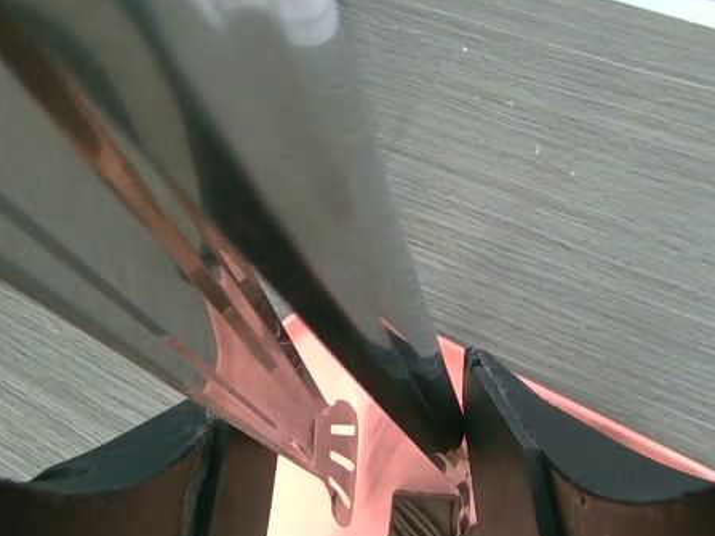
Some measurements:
What's the range from the camera to point <592, 28>?
[A] 13.1 in [B] 6.3 in
A
Which is farther from the spot the photo was taken from, point <448, 456> or point <661, 244>?
[A] point <448, 456> [B] point <661, 244>
B
From point <592, 28>, how far is point <173, 511>?
[A] 13.3 in [B] 8.9 in
A
Length of the straight line joining point <5, 415> and point <538, 296>?
[A] 9.9 in [B] 14.1 in [C] 4.8 in [D] 6.9 in
A
What's the length of the vector from point <211, 440> to point <661, 244>?
[A] 4.3 in [B] 6.5 in [C] 14.6 in [D] 9.7 in
D
How much distance separates the camera from point <538, 296>?
[A] 10.8 in [B] 6.2 in [C] 3.6 in
A
From the camera, how far is point <173, 511>?
[A] 2.8 in [B] 1.4 in
A
